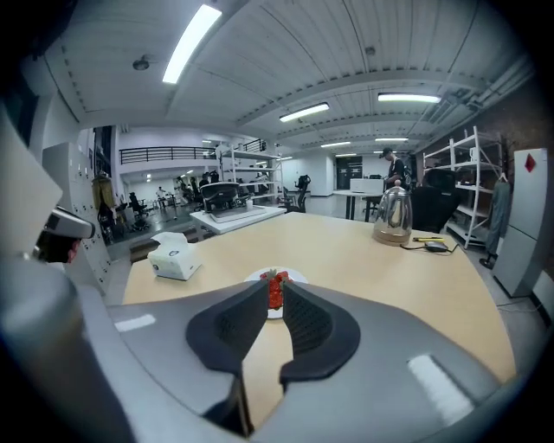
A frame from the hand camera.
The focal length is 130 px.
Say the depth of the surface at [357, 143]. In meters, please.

4.26 m.

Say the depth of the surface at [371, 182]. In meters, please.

1.90 m.

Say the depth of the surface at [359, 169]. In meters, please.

4.41 m.

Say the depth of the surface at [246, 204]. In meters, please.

1.14 m.

